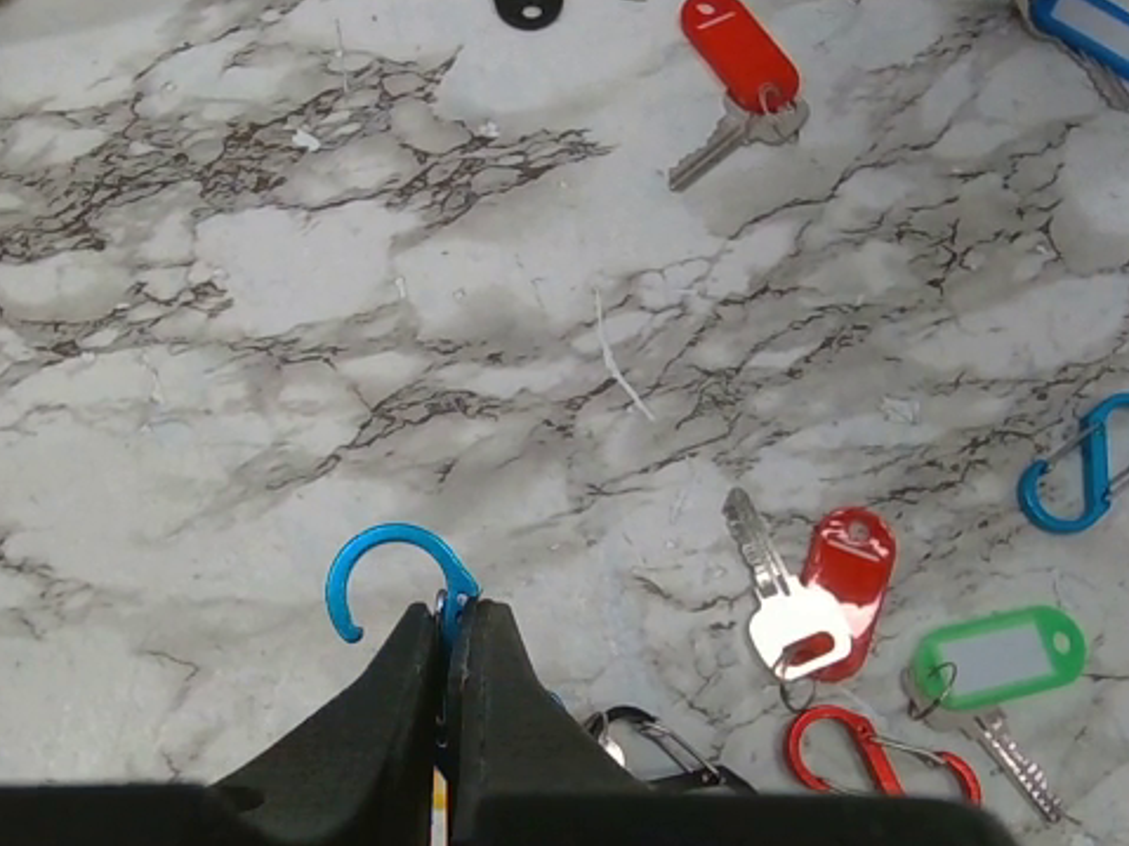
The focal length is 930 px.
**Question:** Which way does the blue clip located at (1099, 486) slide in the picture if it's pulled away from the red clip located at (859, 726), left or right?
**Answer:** Right

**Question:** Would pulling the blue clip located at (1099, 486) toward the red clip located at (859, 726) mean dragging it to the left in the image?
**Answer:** Yes

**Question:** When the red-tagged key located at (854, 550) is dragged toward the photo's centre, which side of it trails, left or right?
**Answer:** Right

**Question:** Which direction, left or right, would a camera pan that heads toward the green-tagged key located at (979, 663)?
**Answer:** Right

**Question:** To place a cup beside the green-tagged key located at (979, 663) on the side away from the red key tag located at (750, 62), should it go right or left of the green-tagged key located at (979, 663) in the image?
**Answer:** Right

